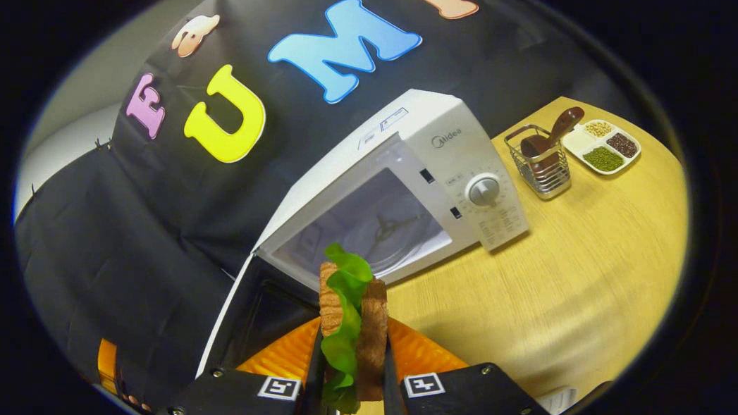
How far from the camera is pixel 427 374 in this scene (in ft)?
0.198

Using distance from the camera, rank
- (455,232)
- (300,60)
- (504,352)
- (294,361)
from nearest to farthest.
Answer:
(294,361)
(504,352)
(455,232)
(300,60)

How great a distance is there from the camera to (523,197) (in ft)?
1.076

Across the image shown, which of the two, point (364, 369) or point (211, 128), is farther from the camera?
point (211, 128)

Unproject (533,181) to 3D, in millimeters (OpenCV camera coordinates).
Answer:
(265, -53, 291)

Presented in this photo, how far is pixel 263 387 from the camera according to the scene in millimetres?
47

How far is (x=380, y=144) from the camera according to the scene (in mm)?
238

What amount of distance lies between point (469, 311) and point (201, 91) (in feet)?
3.068

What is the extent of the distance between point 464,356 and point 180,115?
1.030 meters

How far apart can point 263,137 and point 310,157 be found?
16.2 centimetres

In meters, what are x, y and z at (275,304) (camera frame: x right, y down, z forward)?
(-0.145, 0.173, 0.303)

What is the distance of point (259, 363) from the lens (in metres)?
0.069

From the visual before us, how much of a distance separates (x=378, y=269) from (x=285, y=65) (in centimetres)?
61.8

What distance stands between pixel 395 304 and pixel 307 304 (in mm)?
156

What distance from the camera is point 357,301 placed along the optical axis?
0.113 m

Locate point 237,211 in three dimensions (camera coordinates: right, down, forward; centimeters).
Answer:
(-47.0, 0.7, 71.2)

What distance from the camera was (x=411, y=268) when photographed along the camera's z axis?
0.355m

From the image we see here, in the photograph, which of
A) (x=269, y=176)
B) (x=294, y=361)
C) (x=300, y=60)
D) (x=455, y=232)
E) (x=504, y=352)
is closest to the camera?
(x=294, y=361)

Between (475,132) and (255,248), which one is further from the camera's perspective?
(255,248)

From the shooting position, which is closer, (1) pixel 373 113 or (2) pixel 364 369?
(2) pixel 364 369

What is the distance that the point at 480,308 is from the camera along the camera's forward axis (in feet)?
0.809

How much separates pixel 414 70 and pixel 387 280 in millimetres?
554

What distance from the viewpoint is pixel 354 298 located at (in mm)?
113
